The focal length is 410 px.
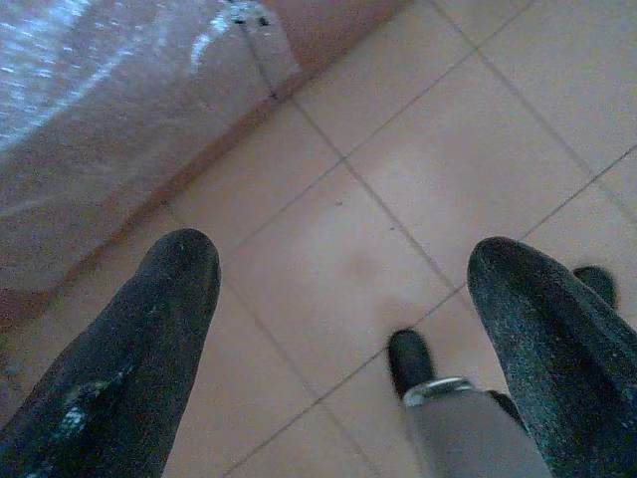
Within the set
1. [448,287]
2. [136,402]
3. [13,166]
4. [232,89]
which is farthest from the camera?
[448,287]

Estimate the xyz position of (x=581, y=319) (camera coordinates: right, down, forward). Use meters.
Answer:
(0.043, 0.013, 0.066)

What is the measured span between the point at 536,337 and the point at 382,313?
0.599m

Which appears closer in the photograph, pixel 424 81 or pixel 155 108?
pixel 155 108

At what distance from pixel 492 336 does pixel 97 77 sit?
407 mm

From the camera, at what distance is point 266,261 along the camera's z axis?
69.2cm

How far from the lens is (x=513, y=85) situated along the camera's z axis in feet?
2.160

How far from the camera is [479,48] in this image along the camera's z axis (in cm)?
66.8

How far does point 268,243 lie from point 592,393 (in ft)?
2.118

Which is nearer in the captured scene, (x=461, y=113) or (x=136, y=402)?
(x=136, y=402)

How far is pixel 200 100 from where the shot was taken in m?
0.492

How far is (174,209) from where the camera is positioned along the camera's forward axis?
2.336 ft

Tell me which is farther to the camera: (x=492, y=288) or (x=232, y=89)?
(x=232, y=89)

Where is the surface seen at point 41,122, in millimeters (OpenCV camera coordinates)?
(-260, -108, 369)

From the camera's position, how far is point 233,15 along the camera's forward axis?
41.7 centimetres

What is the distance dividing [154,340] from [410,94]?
2.240 ft

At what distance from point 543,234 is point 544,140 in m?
0.152

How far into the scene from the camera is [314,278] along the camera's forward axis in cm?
67.9

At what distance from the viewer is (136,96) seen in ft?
1.360

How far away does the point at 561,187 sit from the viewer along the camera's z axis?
25.20 inches

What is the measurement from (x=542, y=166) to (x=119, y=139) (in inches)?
24.31

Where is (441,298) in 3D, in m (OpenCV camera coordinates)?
(0.195, 0.096, 0.652)

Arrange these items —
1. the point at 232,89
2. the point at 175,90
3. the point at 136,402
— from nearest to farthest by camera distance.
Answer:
the point at 136,402 < the point at 175,90 < the point at 232,89
